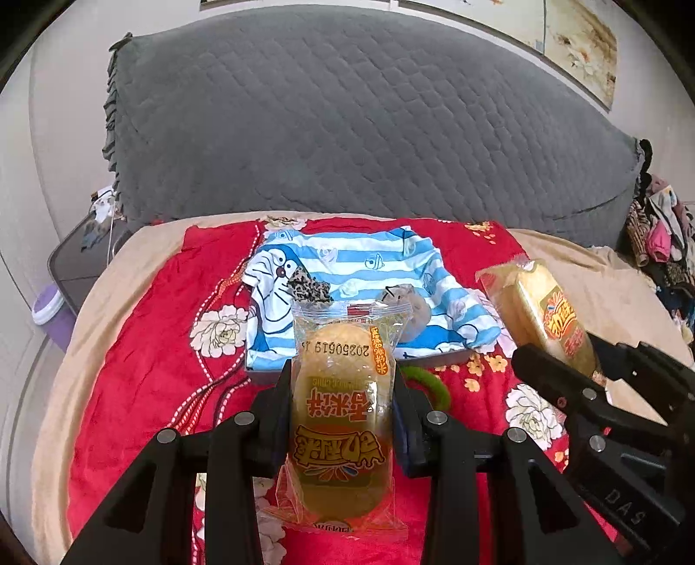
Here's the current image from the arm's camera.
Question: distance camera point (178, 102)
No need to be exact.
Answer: 43 centimetres

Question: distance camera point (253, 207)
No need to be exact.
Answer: 64 centimetres

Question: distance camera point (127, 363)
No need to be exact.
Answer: 29 centimetres

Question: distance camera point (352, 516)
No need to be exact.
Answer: 8 centimetres

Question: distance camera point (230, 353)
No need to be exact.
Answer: 34 centimetres

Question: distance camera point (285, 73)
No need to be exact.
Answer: 45 centimetres

